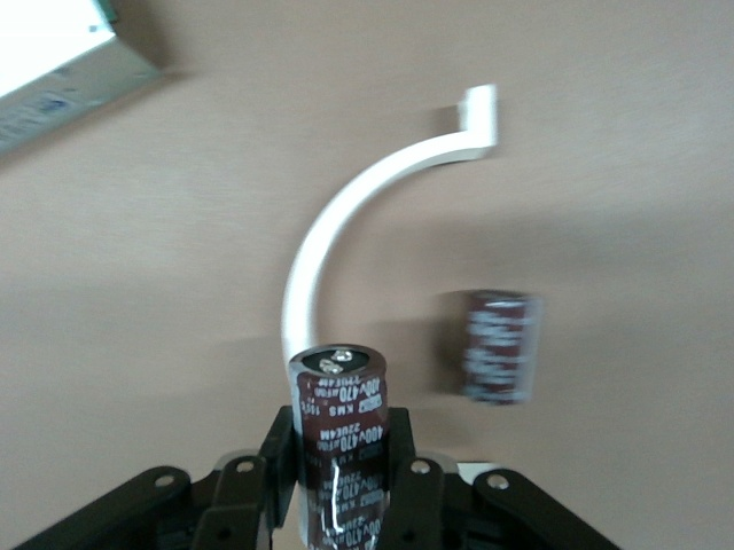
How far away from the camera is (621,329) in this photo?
21.2 cm

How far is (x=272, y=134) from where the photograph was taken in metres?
0.202

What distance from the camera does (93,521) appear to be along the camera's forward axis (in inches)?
3.78

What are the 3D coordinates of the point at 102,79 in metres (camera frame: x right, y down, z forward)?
(-0.112, -0.084, 0.184)

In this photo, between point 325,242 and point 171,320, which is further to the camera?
point 171,320

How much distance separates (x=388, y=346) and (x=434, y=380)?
28 mm

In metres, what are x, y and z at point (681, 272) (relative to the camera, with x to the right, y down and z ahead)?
(0.147, -0.004, 0.209)

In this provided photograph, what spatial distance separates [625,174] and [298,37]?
0.161 meters

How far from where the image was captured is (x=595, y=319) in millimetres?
212

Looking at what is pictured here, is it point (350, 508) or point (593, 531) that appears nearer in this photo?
point (593, 531)

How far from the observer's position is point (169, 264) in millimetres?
210

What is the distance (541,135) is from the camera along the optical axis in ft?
0.661

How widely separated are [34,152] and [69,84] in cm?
4.8

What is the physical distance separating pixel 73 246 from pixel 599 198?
0.248m

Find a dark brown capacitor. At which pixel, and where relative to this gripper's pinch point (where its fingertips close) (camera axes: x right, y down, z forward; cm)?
[338, 426], offset (0.1, -2.0, -3.8)

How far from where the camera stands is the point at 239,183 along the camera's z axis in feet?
0.673

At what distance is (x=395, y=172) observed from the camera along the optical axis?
181 millimetres
